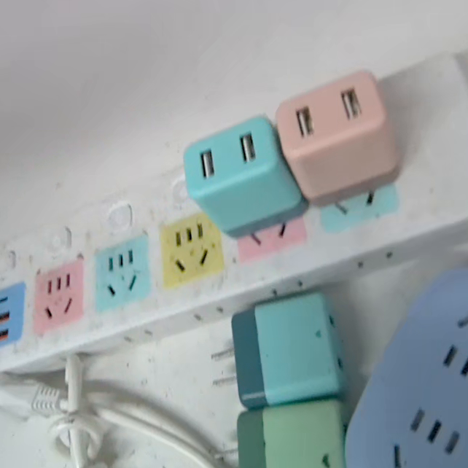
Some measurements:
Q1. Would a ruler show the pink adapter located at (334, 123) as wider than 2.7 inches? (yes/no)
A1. no

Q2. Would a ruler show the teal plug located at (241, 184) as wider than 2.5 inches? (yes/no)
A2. no

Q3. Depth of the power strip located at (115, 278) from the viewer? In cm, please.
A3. approx. 26.0 centimeters

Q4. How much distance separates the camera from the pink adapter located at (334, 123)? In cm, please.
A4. approx. 18.3 centimeters

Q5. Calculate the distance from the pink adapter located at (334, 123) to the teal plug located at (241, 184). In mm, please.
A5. approx. 42 millimeters

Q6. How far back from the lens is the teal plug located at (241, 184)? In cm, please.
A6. approx. 19.8 centimeters

